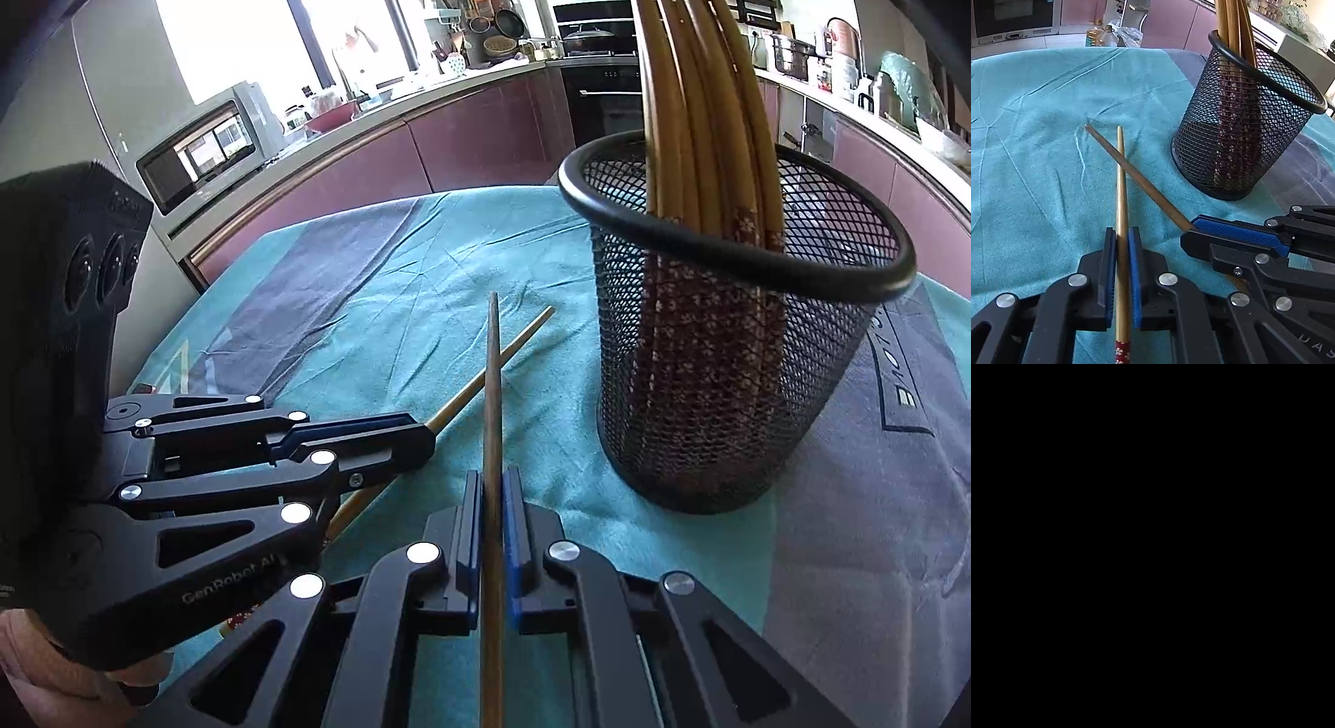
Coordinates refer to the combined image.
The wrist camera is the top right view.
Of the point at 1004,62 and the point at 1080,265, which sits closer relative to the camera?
the point at 1080,265

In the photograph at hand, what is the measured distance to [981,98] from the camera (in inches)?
6.30

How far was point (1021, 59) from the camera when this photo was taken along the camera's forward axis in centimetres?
19.5

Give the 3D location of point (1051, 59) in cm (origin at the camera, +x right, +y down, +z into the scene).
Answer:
(-10.5, -13.2, 20.7)

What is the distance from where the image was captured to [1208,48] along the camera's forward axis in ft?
2.595

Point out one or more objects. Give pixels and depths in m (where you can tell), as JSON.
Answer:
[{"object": "lighter chopstick", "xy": [1121, 195], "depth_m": 0.140}, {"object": "black mesh holder", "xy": [1244, 127]}, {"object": "worktop", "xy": [997, 172], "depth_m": 0.132}]

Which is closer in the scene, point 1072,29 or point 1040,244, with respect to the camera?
point 1040,244

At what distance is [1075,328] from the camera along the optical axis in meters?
0.066

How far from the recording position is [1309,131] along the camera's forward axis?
303 mm

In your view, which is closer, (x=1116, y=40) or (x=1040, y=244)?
(x=1040, y=244)

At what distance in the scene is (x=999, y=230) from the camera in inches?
4.45

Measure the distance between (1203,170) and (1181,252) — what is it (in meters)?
0.061

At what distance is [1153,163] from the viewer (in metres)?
0.175

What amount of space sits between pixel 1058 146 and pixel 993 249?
0.289ft

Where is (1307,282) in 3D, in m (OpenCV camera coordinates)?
(0.067, 0.042, 0.076)

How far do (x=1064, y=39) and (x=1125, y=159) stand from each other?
87.83 inches

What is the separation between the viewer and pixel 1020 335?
5.6 cm

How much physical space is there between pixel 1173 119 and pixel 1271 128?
105 mm
